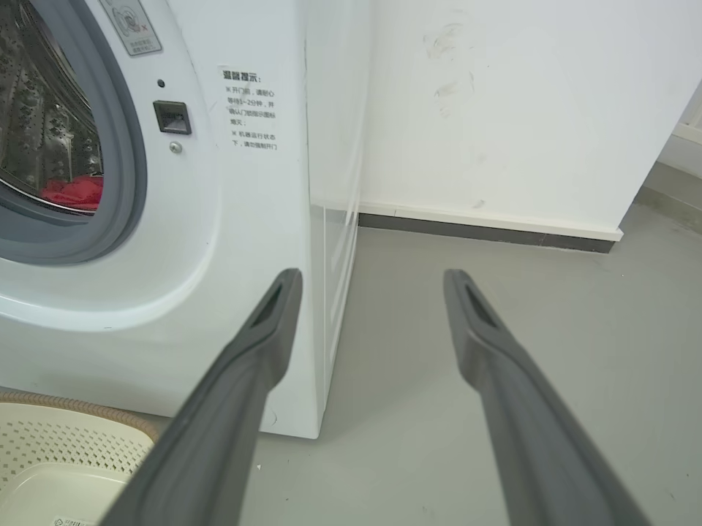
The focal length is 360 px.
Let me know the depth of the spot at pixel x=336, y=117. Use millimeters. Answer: 339 mm
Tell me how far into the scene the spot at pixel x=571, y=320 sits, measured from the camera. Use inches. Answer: 30 in
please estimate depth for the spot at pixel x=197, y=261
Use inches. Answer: 13 in
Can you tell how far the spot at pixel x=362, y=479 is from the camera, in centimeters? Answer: 52 cm
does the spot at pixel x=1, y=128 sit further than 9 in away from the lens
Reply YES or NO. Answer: YES
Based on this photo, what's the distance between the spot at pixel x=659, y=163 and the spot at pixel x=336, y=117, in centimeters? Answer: 147 cm
